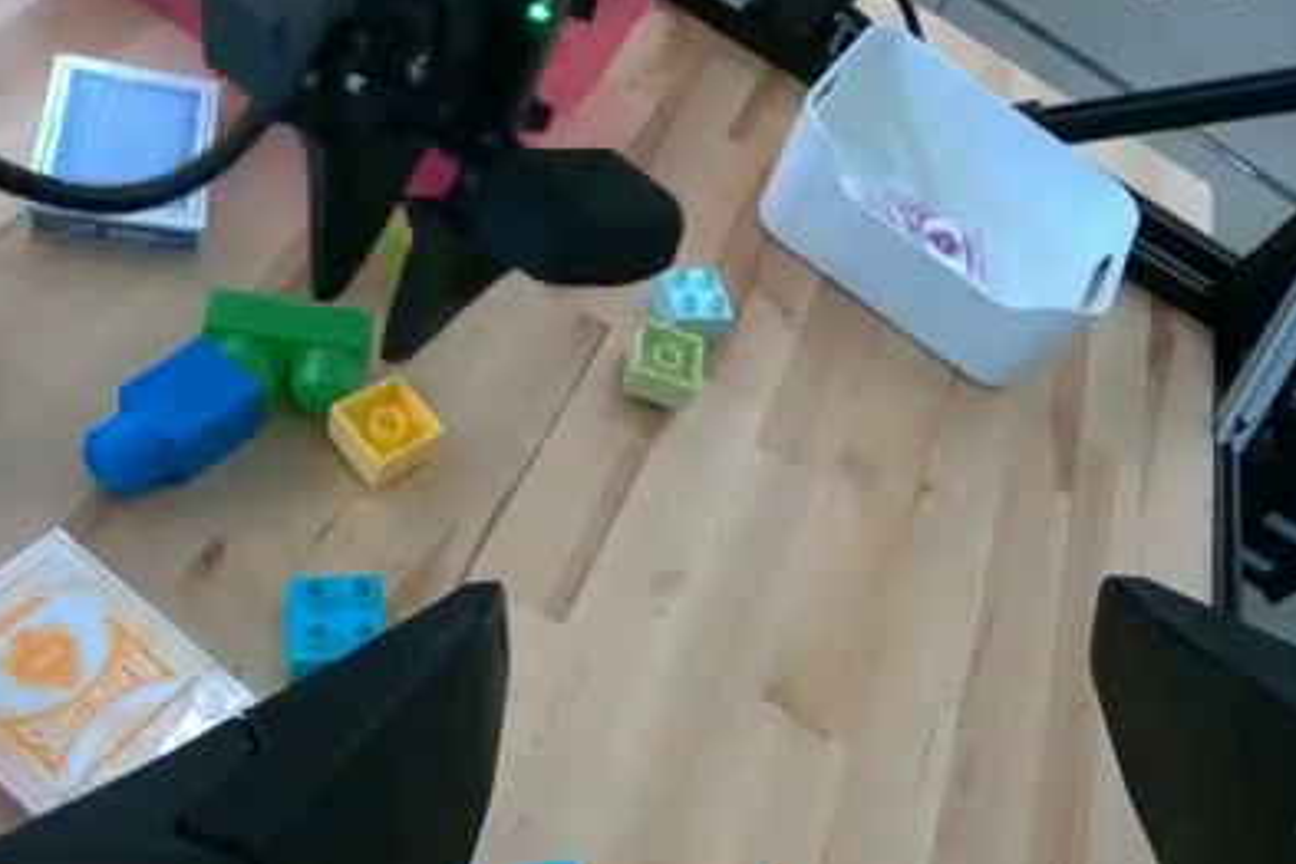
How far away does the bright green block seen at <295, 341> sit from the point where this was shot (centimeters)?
41.6 centimeters

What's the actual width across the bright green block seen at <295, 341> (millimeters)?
55 millimeters

